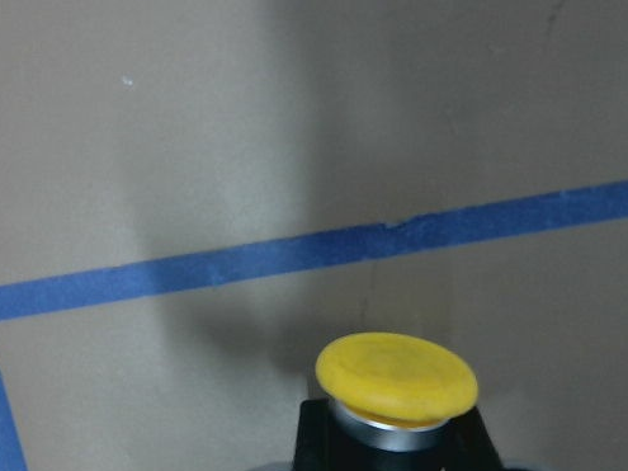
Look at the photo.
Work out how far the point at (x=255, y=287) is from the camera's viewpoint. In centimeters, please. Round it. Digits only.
16
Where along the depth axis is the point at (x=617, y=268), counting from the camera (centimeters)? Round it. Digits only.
16
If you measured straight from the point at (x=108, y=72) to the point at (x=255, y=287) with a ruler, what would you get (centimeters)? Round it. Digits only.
7
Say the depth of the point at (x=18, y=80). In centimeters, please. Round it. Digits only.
16
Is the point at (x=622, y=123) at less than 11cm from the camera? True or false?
False
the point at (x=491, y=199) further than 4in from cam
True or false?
True
